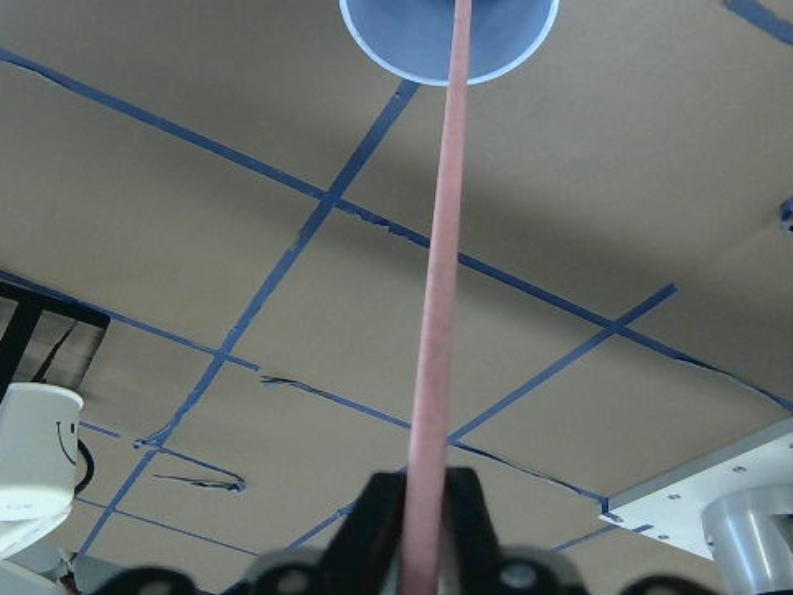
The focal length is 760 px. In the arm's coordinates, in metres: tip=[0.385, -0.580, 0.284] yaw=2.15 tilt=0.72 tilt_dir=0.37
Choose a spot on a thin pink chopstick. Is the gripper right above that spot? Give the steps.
Thin pink chopstick: at (439, 254)
Spot straight below the gripper: (476, 6)
Error right in the picture ≈ -0.002 m
Error up in the picture ≈ 0.021 m, after correcting for the viewing angle (in raw pixels, the point is below the landing spot)
Picture right, in the arm's axes = (cos(yaw), sin(yaw)) = (cos(2.15), sin(2.15)) = (-0.547, 0.837)
Picture up, in the arm's axes = (-sin(yaw), cos(yaw)) = (-0.837, -0.547)
Move = error right * picture right + error up * picture up = -0.002 * (-0.547, 0.837) + 0.021 * (-0.837, -0.547) = (-0.016, -0.013) m
Goal = tip + move = (0.385, -0.580) + (-0.016, -0.013) = (0.369, -0.593) m
Distance to move = sqrt((-0.016)^2 + (-0.013)^2) = 0.021 m
Lined up (within 0.02 m)? 0.021 >= 0.02, so no
